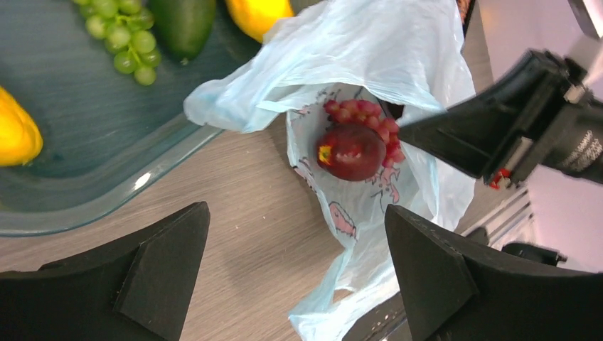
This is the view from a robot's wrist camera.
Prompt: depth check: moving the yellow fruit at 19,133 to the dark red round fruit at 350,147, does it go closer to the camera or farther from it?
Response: farther

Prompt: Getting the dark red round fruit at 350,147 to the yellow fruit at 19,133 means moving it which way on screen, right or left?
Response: left

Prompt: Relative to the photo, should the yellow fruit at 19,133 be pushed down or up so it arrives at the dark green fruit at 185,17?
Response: up

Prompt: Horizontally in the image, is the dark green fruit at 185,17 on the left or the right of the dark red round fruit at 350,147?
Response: left

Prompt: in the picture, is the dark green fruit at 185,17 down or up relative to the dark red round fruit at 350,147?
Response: up

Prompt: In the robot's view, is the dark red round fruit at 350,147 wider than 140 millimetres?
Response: no

